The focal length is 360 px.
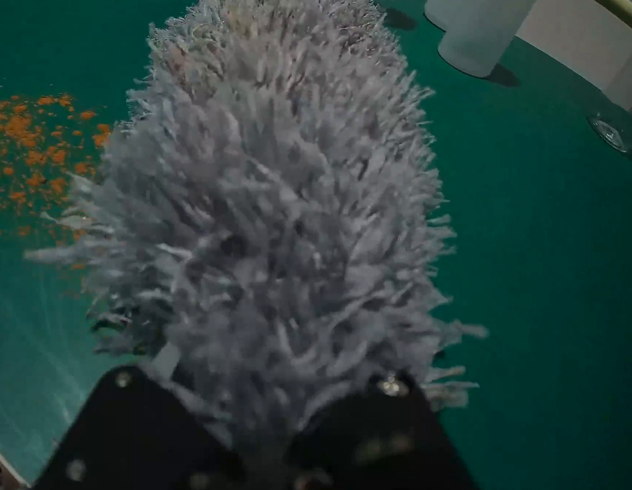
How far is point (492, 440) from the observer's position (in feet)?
0.395

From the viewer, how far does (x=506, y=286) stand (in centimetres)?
16.4

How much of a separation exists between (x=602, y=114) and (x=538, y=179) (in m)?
0.201

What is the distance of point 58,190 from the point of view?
4.57 inches

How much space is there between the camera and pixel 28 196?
110mm

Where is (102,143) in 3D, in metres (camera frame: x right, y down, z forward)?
(-0.089, -0.042, 0.135)

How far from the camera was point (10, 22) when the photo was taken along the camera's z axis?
0.161 metres

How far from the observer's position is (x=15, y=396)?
79 millimetres

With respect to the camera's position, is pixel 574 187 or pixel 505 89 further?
pixel 505 89

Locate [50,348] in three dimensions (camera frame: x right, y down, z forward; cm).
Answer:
(-7.4, 3.1, 8.9)

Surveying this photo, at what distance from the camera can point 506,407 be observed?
12.9cm

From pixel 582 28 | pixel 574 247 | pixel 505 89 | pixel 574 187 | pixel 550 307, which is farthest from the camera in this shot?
pixel 582 28

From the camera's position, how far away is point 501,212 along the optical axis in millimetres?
194

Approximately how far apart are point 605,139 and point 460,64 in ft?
0.541

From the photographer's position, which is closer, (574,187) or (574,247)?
(574,247)

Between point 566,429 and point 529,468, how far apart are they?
2.7cm

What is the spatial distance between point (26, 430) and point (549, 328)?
19.4 centimetres

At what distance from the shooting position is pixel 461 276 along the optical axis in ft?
0.517

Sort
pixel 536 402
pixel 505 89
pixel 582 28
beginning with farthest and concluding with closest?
pixel 582 28, pixel 505 89, pixel 536 402

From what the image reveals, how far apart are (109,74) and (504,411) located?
229 millimetres

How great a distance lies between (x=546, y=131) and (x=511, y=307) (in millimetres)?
195

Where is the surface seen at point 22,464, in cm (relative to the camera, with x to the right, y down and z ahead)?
(-7.1, 5.8, 7.2)

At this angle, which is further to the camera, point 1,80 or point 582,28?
point 582,28
